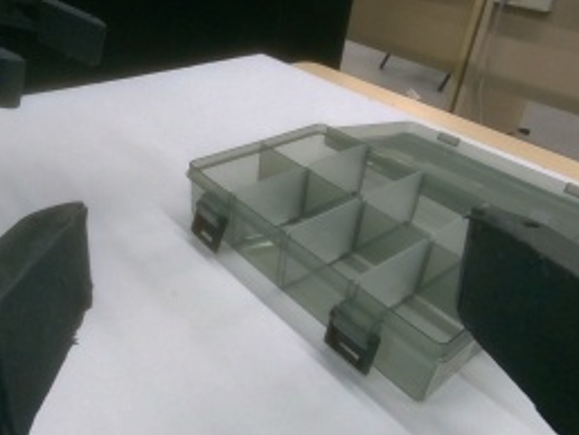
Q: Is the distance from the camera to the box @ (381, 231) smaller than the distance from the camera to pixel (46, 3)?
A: Nope.
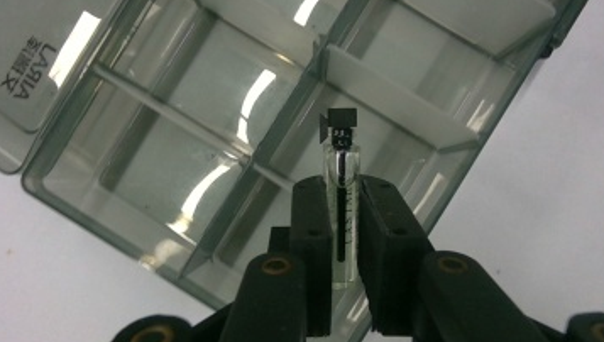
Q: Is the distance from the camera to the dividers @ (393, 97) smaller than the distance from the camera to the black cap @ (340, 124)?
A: Nope.
